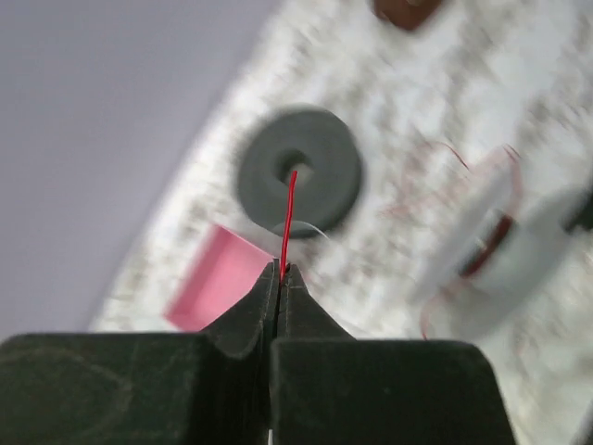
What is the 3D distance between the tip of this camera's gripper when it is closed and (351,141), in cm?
40.6

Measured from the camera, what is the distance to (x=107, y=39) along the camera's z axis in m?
0.497

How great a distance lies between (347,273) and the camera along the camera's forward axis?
54.5 centimetres

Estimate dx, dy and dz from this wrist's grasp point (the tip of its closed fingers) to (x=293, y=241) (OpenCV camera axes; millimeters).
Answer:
(-3, 5, 439)

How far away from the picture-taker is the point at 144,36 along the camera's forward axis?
535 mm

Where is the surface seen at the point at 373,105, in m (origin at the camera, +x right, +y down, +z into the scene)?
(0.123, -0.200, 0.595)

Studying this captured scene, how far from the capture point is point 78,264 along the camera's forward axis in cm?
61.8

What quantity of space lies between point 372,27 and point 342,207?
34.7 centimetres

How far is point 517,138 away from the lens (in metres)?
0.508

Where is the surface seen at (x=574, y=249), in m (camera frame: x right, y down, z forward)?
(0.349, 0.029, 0.456)

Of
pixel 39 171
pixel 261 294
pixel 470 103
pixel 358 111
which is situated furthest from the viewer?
pixel 358 111

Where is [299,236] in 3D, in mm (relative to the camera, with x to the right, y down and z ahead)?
(1, 16, 579)

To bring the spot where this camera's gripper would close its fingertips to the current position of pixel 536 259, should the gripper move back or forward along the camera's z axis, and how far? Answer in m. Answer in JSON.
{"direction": "forward", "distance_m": 0.189}

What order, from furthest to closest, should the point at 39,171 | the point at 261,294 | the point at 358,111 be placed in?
the point at 358,111
the point at 39,171
the point at 261,294

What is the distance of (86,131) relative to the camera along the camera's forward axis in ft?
1.739

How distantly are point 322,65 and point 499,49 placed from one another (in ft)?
0.925

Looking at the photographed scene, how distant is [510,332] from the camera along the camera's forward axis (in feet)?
1.504

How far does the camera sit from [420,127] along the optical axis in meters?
0.560

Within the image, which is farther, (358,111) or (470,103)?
(358,111)

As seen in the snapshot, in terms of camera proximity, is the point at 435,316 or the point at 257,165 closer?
the point at 435,316

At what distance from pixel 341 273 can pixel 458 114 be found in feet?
0.974

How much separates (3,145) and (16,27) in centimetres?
14.0

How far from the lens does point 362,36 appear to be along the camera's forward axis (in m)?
0.632

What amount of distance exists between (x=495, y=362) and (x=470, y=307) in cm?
7.3

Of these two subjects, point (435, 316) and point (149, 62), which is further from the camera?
point (149, 62)

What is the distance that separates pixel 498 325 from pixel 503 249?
0.126 metres

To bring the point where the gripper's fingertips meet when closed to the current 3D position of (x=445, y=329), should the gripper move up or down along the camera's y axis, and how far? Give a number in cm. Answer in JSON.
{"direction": "down", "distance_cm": 11.9}
